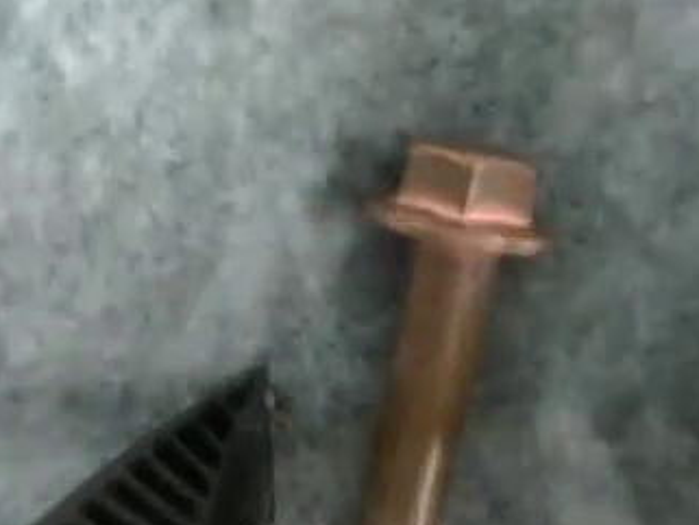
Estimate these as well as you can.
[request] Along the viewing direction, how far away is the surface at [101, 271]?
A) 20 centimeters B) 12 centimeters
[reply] B
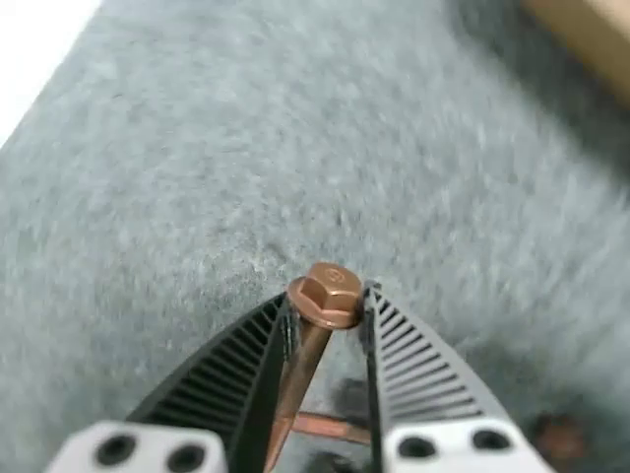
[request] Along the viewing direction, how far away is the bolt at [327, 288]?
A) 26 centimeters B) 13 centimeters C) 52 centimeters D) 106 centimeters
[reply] B
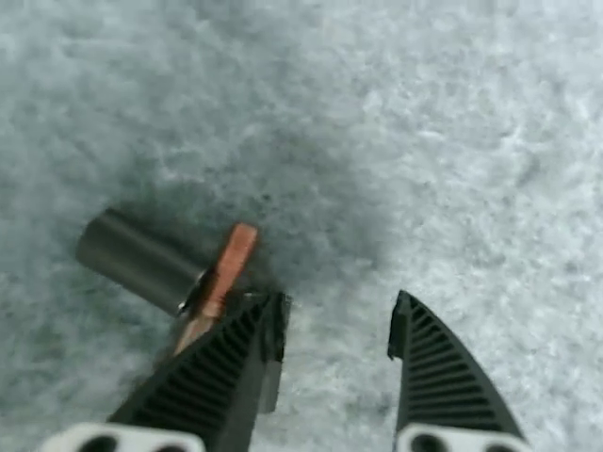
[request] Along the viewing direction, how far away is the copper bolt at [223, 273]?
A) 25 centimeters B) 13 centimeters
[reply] B
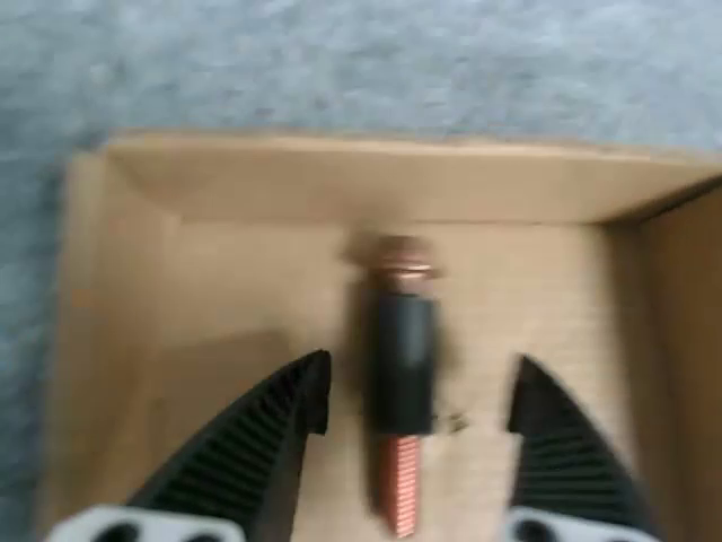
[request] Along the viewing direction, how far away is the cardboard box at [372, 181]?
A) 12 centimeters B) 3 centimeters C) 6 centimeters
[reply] A
